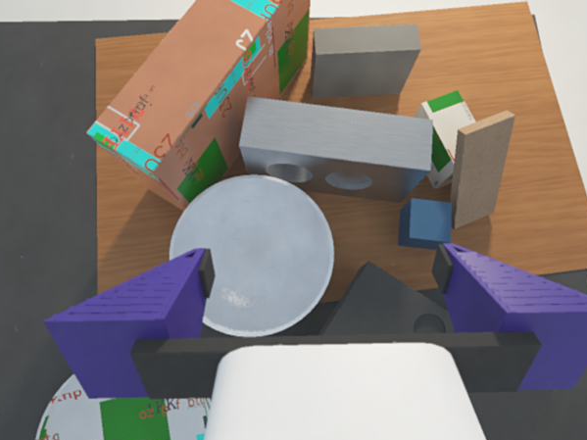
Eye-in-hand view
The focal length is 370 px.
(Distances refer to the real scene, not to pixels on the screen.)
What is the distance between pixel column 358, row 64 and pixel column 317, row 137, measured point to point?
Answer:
5 inches.
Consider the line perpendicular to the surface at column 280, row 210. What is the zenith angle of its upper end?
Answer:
38°.
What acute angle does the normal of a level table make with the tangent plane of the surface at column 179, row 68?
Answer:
90°.
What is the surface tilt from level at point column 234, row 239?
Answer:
1°.
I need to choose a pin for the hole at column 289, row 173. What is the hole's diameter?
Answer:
2 inches.
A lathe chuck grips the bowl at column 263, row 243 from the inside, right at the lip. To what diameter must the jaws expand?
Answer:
6 inches.
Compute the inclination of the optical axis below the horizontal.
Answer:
75°.
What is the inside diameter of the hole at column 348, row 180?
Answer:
2 inches.
